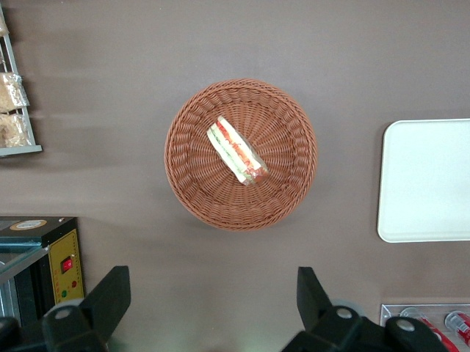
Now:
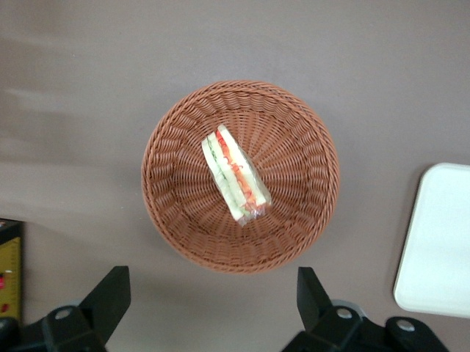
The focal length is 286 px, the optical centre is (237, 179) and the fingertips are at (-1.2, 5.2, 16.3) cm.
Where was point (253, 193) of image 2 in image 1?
[251, 161]
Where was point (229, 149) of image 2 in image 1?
[229, 133]
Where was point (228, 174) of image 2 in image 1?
[230, 151]
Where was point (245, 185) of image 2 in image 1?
[244, 157]
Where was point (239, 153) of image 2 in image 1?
[237, 135]
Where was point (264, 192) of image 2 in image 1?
[259, 161]
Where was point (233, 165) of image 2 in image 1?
[233, 144]
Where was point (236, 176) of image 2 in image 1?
[236, 151]
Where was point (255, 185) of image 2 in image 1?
[252, 156]
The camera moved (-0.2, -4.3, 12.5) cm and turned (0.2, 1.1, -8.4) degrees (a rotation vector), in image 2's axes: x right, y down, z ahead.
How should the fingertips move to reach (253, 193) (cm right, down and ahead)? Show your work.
Same point in image 1: (251, 161)
Lens distortion: small
Corrected for the turn = (251, 161) rotated by (-0.2, -1.1, 8.4) degrees = (248, 164)
Shift in y = 164 - 193 = -29 px
Pixels from centre = 164 - 179 = -15 px
Depth = (focal length * move down - pixels from centre * move ahead) / shift = (286 * (-4.3) - (-15) * 12.5) / (-29) = (-1229.8 - (-187.5)) / (-29) = -1042.3 / (-29) = 35.9 cm
Right of the camera = (x - centre x) * depth / focal length = (253 - 237) * 35.9 / 286 = 2.0 cm
Down from the camera = (y - centre y) * depth / focal length = (193 - 179) * 35.9 / 286 = 1.8 cm
Offset = (right, down, depth) - fingertips = (2.0, 1.8, 35.9) - (-1.2, 5.2, 16.3) = (3.2, -3.4, 19.6) cm
Is that point where the fingertips would close? no
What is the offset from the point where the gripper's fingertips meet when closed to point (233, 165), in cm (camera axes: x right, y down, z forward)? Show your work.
Same point in image 1: (233, 144)
Lens distortion: small
Corrected for the turn = (233, 144) rotated by (-0.2, -1.1, 8.4) degrees = (233, 144)
Shift in y = 144 - 165 = -21 px
Pixels from centre = 144 - 179 = -35 px
Depth = (focal length * move down - pixels from centre * move ahead) / shift = (286 * (-4.3) - (-35) * 12.5) / (-21) = (-1229.8 - (-437.5)) / (-21) = -792.3 / (-21) = 37.7 cm
Right of the camera = (x - centre x) * depth / focal length = (233 - 237) * 37.7 / 286 = -0.5 cm
Down from the camera = (y - centre y) * depth / focal length = (165 - 179) * 37.7 / 286 = -1.8 cm
Offset = (right, down, depth) - fingertips = (-0.5, -1.8, 37.7) - (-1.2, 5.2, 16.3) = (0.7, -7.0, 21.4) cm
Is that point where the fingertips would close? no
